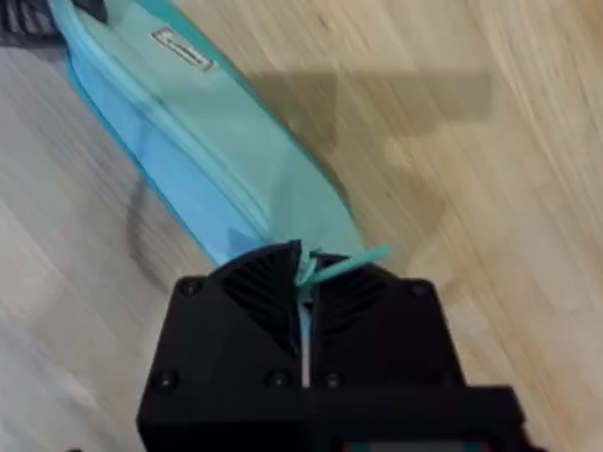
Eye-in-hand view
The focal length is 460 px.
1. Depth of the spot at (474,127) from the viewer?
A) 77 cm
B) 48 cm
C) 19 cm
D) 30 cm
D
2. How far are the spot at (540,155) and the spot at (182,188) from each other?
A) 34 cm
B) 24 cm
B
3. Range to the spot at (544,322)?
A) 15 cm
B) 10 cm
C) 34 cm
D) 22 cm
C
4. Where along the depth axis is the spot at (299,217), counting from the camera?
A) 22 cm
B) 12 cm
A
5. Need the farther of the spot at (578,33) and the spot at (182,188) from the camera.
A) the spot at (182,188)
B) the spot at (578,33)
B
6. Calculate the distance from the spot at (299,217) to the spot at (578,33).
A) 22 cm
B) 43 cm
A
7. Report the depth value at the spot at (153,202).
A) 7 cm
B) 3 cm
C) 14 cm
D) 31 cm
D
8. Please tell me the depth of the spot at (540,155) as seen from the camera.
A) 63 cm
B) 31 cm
B
